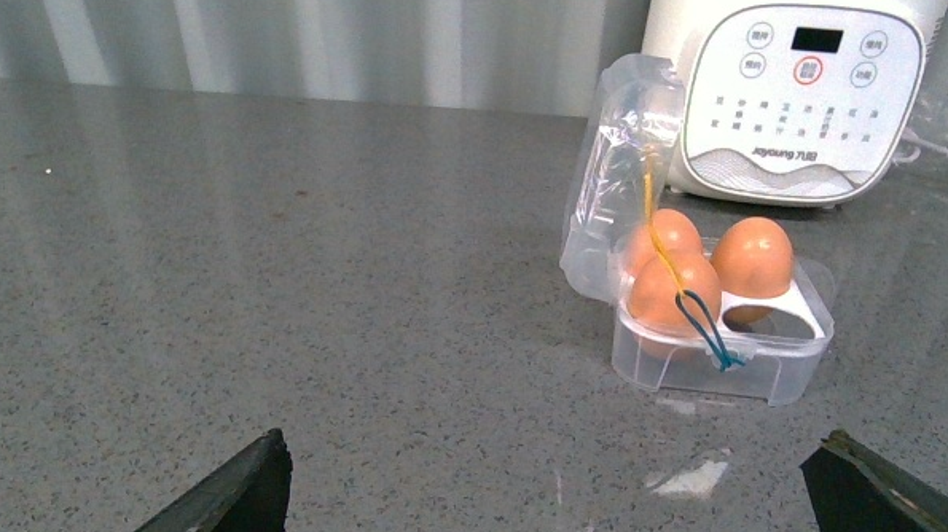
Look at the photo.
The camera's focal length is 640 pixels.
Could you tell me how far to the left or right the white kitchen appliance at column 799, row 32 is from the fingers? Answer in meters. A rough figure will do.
Should be 0.20 meters right.

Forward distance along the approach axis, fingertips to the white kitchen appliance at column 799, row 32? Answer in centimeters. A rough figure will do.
About 39 centimeters along the axis.

